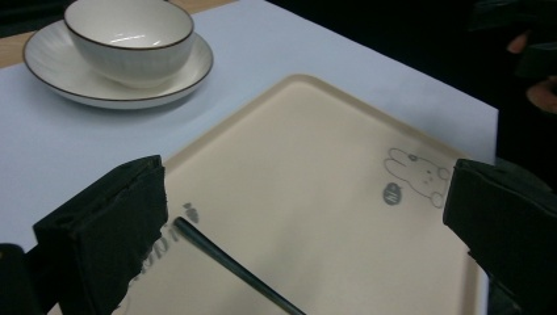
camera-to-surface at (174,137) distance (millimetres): 280
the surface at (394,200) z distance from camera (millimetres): 280
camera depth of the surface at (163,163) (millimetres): 241
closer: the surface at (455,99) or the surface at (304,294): surface at (304,294)
